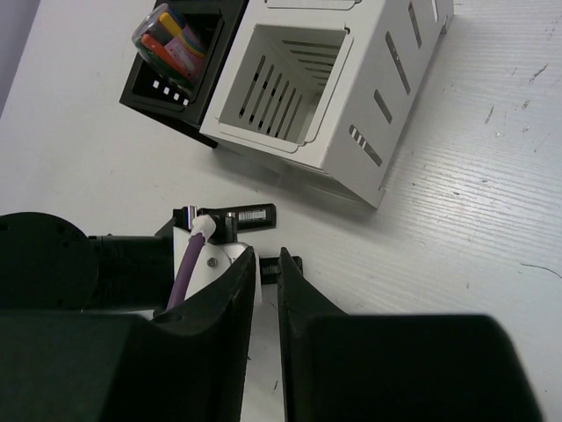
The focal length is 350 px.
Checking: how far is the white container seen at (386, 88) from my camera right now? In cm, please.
23.7 cm
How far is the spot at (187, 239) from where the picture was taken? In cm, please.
22.9 cm
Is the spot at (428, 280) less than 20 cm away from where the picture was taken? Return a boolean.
False
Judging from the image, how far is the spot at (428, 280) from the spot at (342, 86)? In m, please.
0.173 m
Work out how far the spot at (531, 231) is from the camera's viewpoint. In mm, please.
252 mm
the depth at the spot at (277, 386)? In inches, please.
13.0 in
